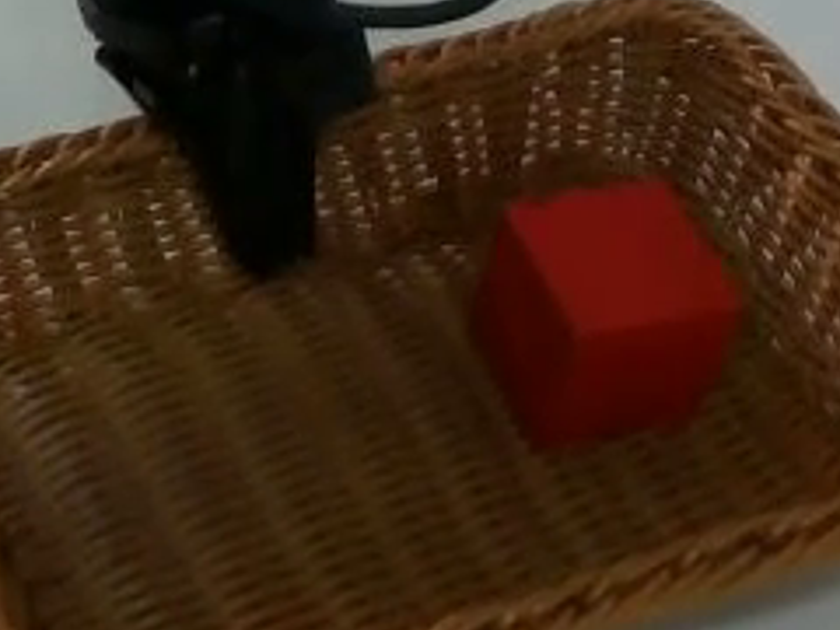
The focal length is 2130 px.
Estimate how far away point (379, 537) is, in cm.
57.7
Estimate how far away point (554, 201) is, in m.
0.59
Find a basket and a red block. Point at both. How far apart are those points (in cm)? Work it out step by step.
Basket: at (166, 481), depth ≈ 58.3 cm
Red block: at (607, 309), depth ≈ 56.4 cm
Difference in the image plane ≈ 12.6 cm
Depth difference = 58.3 - 56.4 = 1.9 cm
Distance = √(difference in the image plane² + depth difference²) = √(12.6² + 1.9²) = 12.7 cm
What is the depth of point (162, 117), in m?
0.56
